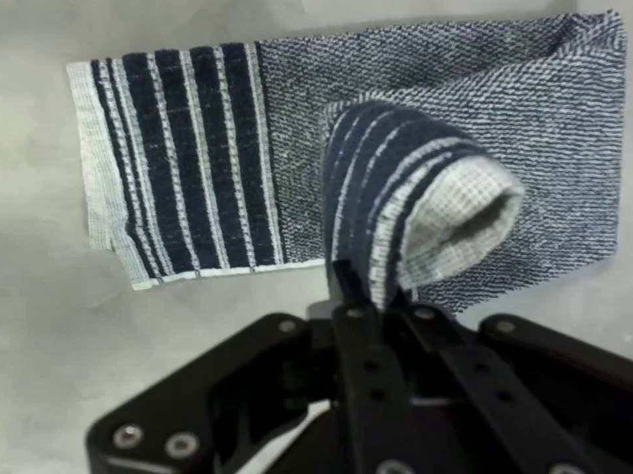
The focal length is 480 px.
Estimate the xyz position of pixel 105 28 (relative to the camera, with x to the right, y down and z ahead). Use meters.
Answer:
(-0.128, -0.127, 0.285)

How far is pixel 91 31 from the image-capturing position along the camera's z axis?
285 millimetres

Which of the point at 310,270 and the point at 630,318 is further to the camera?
the point at 630,318

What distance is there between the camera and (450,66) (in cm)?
31.6

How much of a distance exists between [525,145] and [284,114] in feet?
0.540

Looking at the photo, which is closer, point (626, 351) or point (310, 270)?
point (310, 270)

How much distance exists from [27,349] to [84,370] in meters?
0.045

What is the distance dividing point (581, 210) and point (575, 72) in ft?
0.334

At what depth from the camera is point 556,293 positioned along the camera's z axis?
417 millimetres

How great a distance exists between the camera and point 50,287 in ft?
1.125

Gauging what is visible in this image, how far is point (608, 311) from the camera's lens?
433 mm

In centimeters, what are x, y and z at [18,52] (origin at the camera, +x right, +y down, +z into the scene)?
(-18.2, -11.3, 28.3)

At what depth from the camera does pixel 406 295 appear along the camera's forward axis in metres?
0.145

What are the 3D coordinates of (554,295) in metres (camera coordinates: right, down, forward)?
(0.195, 0.049, 0.417)

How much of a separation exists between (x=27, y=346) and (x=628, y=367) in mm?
385

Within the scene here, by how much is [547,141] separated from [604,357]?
10.40 inches

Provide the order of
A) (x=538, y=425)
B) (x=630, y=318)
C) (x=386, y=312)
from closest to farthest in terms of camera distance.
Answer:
(x=538, y=425) → (x=386, y=312) → (x=630, y=318)

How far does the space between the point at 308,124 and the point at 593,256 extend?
0.819 ft

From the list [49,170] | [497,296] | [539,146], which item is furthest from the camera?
[497,296]

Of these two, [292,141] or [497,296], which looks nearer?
[292,141]

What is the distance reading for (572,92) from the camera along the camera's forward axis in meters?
0.333

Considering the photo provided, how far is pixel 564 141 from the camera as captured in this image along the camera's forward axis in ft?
1.137

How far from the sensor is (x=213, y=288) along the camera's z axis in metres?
0.363
